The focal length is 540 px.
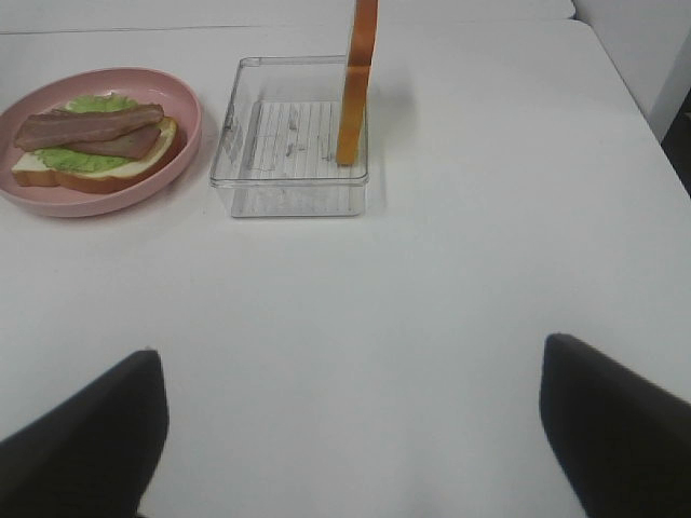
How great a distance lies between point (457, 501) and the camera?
322 mm

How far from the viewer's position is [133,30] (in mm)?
695

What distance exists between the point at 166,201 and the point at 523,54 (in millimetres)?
433

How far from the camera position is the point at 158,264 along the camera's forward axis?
449 mm

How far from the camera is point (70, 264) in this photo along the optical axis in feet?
1.48

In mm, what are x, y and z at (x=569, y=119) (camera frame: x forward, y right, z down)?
(553, 227, -122)

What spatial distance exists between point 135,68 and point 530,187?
1.400 ft

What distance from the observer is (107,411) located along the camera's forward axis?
9.3 centimetres

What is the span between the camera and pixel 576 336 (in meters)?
0.39

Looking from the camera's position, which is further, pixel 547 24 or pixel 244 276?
pixel 547 24

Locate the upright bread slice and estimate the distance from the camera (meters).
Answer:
(356, 81), 0.447 meters

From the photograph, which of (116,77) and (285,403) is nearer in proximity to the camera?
(285,403)

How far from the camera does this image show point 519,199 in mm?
482

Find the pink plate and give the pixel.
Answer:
(109, 204)

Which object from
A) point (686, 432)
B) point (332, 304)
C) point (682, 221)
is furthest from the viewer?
point (682, 221)

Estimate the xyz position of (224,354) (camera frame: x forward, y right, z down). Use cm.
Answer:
(39.1, -8.8, 8.3)

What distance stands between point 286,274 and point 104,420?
1.133ft

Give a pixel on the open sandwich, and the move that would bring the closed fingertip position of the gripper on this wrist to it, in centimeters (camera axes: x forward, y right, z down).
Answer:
(92, 146), offset (38.4, -23.5, -11.8)

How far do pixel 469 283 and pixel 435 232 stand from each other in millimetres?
57

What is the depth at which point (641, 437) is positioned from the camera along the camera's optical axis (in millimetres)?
85
